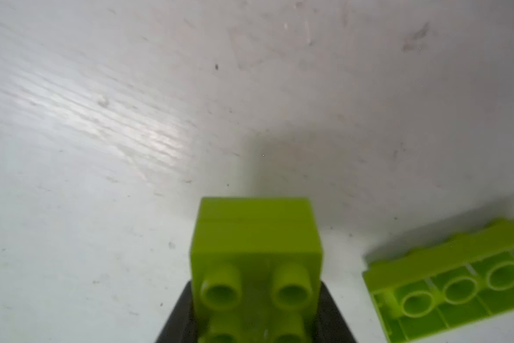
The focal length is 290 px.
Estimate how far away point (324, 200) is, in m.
0.111
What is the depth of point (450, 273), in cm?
10.7
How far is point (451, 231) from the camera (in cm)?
11.7
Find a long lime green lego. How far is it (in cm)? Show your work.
Position in the image: (457, 282)
Edges: (451, 237), (477, 320)
Size in the image = √((477 − 451)² + (320 − 237)²) = 87 px
Real size ≈ 3.2 cm
Depth = focal length × real size / size in the image = 290 × 3.2 / 87 = 10.7 cm
